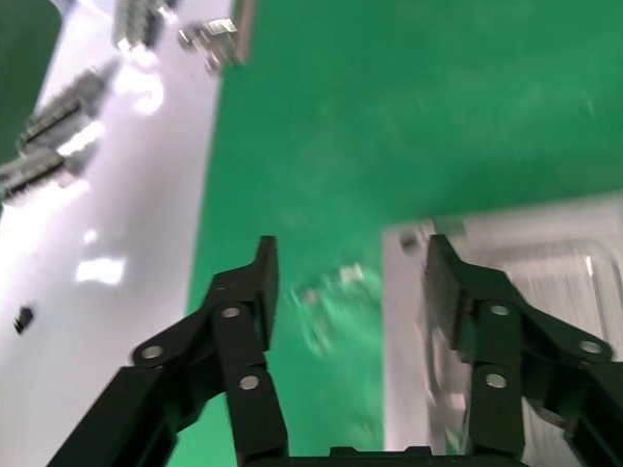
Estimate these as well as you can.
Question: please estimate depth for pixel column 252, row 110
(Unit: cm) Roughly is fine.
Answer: About 32 centimeters

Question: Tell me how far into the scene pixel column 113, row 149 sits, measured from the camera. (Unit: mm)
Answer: About 561 millimeters

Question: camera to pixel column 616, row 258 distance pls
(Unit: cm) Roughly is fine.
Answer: About 19 centimeters

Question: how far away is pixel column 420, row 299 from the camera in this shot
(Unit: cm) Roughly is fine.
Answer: About 21 centimeters

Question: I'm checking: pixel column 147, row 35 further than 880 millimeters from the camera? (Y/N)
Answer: N

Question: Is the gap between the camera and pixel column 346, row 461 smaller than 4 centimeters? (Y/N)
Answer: N

